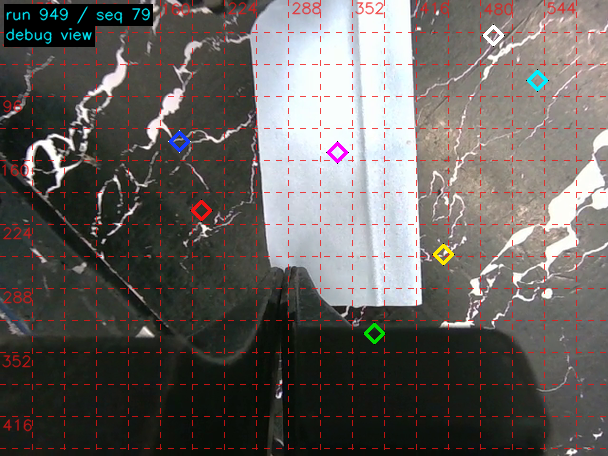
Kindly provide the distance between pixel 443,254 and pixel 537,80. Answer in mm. 79 mm
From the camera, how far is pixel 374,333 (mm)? 34 mm
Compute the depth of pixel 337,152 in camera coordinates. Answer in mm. 167 mm
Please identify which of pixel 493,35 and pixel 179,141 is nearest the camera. Pixel 493,35
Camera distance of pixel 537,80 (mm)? 147 mm
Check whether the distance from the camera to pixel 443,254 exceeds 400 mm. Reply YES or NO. NO
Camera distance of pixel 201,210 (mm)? 185 mm
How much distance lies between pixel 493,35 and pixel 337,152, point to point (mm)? 77 mm
